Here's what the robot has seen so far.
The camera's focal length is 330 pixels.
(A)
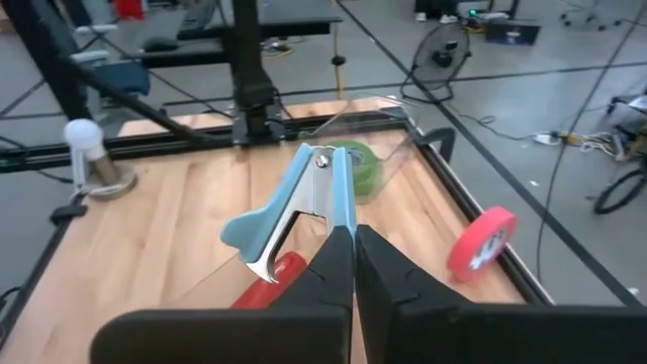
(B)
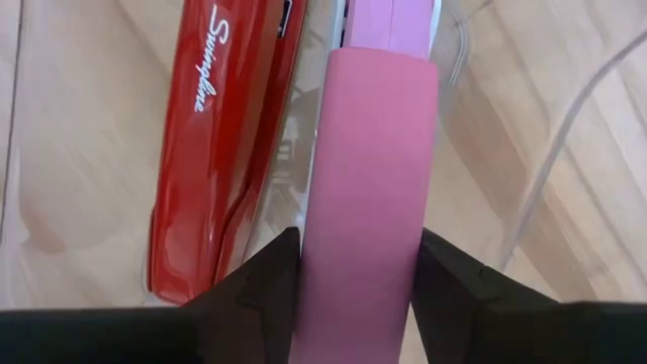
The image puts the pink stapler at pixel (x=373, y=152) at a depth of 0.09 metres.
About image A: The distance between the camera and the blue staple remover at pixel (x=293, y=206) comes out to 0.13 metres.
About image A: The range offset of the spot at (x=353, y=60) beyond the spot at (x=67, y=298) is 3.10 metres.
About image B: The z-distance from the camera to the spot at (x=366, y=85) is 0.09 metres.
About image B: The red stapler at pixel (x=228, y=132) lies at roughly 0.13 metres from the camera.
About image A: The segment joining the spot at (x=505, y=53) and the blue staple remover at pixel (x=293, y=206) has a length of 4.40 metres.
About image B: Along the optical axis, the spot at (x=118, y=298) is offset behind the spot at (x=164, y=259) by 0.07 metres.
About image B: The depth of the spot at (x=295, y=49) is 0.16 metres.
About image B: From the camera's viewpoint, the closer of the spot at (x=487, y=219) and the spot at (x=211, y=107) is the spot at (x=211, y=107).
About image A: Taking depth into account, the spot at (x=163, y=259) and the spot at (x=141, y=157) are 0.33 metres apart.
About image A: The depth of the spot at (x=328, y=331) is 0.03 metres.
